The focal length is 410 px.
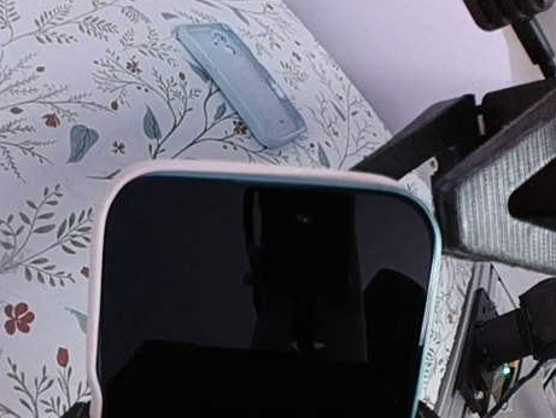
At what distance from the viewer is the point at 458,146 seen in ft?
0.482

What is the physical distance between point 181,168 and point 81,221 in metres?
0.164

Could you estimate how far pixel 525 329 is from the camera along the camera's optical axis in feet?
1.335

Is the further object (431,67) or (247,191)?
(431,67)

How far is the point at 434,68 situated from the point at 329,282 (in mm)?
573

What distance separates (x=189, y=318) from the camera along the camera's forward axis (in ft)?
0.260

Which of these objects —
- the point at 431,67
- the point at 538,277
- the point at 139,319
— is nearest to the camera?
the point at 139,319

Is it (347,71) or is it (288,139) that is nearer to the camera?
(288,139)

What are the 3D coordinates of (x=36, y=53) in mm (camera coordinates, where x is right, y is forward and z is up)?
(-171, 246, 113)

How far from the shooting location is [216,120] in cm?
33.9

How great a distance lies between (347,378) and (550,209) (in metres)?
0.074

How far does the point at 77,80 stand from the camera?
10.26 inches

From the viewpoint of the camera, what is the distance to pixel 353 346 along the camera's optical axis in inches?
3.17

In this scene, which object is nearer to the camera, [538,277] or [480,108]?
[480,108]

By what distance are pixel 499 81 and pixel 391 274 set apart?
56.6cm

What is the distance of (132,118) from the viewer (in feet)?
0.912

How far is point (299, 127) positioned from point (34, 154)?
26.1 cm

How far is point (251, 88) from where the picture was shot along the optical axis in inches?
15.38

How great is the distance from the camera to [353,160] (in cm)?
46.8

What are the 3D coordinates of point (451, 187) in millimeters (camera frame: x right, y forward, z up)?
(34, 76, 4)

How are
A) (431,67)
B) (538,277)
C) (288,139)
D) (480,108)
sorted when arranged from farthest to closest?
(538,277), (431,67), (288,139), (480,108)

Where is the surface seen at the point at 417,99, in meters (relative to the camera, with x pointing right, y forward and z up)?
(0.214, 0.588, 0.165)

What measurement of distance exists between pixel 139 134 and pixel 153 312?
8.74 inches
